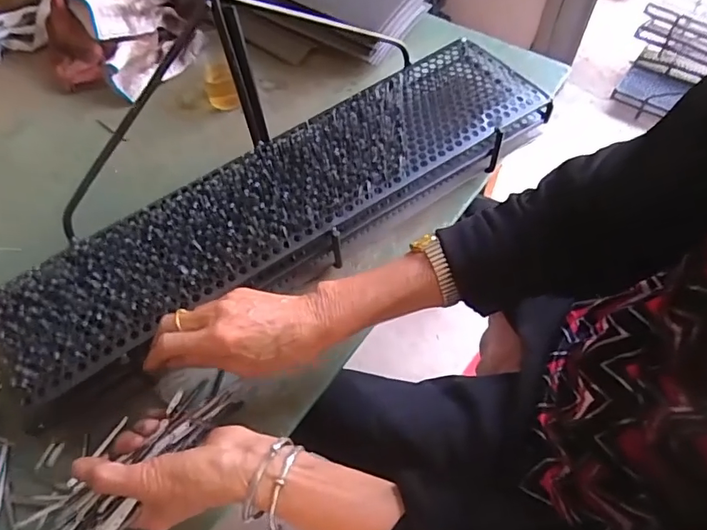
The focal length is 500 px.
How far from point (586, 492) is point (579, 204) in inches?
8.96

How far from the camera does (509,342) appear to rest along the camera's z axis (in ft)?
1.941

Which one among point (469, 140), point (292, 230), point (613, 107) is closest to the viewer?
point (292, 230)

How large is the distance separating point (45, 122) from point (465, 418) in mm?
662

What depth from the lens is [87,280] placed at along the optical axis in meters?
0.449

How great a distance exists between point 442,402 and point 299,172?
0.969ft

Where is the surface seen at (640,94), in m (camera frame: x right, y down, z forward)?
(0.833, -0.494, 1.435)

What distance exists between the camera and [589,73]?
1.567 metres

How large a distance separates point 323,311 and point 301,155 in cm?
18.2

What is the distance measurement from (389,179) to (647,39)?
4.612 feet

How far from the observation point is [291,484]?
1.147 feet

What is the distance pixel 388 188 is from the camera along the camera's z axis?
497 mm

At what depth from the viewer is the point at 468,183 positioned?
56.9 centimetres

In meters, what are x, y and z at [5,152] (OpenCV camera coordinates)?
(-0.456, -0.147, 0.656)

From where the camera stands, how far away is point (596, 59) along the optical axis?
1.560 metres

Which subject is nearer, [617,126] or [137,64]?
[137,64]

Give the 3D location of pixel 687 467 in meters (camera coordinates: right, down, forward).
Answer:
(0.180, 0.109, 0.266)

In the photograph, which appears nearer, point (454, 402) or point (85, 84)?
point (454, 402)

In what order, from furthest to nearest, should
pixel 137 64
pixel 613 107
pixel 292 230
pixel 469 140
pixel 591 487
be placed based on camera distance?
pixel 613 107 → pixel 137 64 → pixel 469 140 → pixel 292 230 → pixel 591 487

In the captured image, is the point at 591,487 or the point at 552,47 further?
the point at 552,47

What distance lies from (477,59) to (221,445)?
50.0cm

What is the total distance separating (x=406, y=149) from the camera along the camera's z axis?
50.9 centimetres

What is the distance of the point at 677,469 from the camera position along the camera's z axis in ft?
0.896
